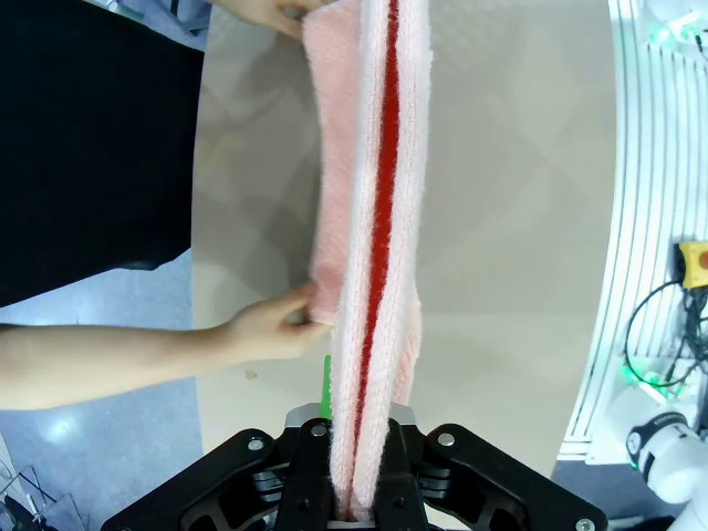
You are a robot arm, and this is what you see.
The spot at pixel (581, 313) lies at roughly 49 centimeters from the camera.
Between the spot at pixel (614, 322) and the spot at pixel (470, 334), the one lying at greater depth is the spot at pixel (614, 322).
The distance from the camera to the spot at pixel (175, 388) exceeds that to the spot at pixel (427, 313) by 118 centimeters.
Looking through the camera, the spot at pixel (691, 163) is about 54 centimeters away.
The distance from the camera to the spot at pixel (316, 382) is 58 centimeters.
